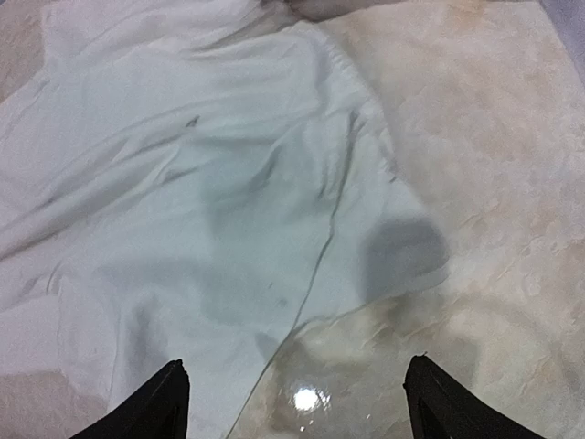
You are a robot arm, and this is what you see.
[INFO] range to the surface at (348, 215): 17.7 cm
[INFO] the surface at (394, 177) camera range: 17.6 cm
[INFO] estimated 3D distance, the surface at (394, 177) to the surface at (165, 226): 14.3 cm
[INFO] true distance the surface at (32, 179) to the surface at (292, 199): 22.4 cm
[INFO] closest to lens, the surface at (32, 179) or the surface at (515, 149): the surface at (515, 149)
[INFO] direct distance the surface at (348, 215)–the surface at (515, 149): 12.5 cm
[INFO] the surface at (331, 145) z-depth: 17.6 cm
